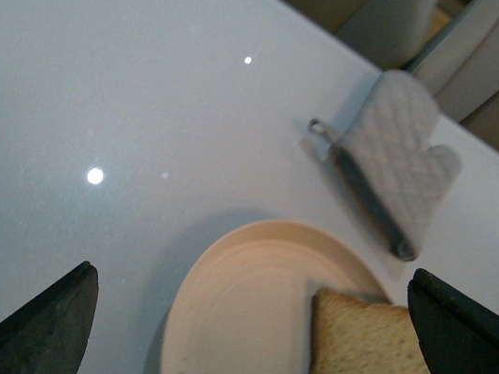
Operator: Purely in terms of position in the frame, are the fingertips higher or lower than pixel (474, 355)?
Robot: Higher.
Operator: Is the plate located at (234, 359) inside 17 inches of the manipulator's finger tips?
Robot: Yes.
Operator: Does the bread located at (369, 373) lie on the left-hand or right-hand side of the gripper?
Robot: right
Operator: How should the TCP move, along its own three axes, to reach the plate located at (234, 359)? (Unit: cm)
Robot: 0.4 to the right / 16.7 down / 9.9 forward
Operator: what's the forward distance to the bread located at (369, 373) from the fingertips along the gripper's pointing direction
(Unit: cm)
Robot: 9.8
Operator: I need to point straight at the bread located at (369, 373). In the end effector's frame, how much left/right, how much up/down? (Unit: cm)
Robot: 10.5 to the right / 18.2 down
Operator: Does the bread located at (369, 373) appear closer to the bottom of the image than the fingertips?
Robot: Yes.
